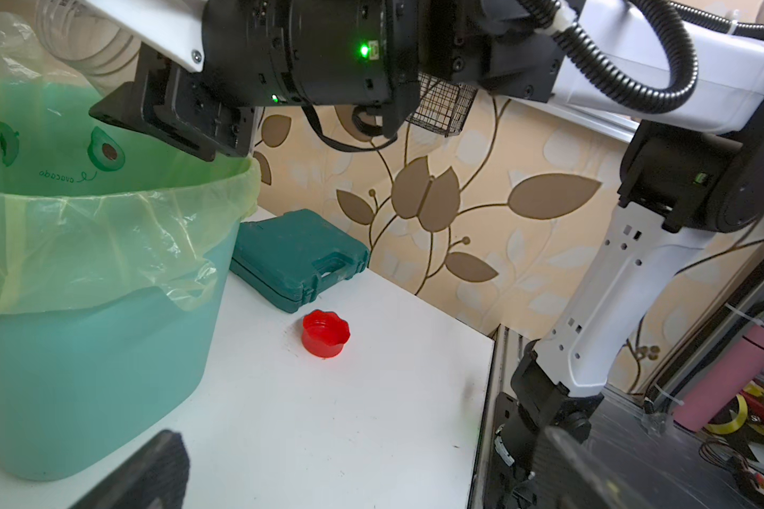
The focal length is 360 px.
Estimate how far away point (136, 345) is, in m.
0.28
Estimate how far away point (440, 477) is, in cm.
42.1
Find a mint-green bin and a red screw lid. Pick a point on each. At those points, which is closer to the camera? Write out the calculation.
Mint-green bin: pixel (72, 369), depth ≈ 24.6 cm
Red screw lid: pixel (325, 334), depth ≈ 54.5 cm
Comparison: 24.6 < 54.5
Closer to the camera: mint-green bin
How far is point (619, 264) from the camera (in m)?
0.35
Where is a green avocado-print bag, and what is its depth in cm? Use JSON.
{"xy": [18, 236], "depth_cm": 18.0}
